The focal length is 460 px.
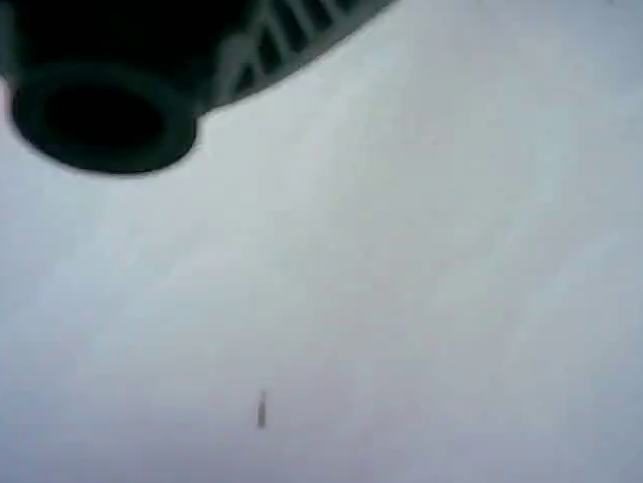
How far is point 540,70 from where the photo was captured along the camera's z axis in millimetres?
254

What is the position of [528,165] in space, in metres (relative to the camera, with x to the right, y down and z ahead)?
(0.114, -0.042, 0.257)

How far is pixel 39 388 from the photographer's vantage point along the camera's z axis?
24.7 cm

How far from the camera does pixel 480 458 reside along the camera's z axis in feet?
0.88

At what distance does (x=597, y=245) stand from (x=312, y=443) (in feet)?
0.64

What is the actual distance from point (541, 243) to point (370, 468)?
0.517 ft

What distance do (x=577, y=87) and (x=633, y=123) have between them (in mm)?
38

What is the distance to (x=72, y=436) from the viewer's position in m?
0.25

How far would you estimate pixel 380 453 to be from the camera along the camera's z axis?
26.3cm

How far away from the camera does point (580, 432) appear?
0.27 m

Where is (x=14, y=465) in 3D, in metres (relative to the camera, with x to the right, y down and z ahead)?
(-0.165, 0.120, 0.249)

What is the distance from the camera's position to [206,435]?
25.5cm

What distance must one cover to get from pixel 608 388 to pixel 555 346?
0.04 m

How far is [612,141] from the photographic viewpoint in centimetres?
26.1

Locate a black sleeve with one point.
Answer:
[103, 120]
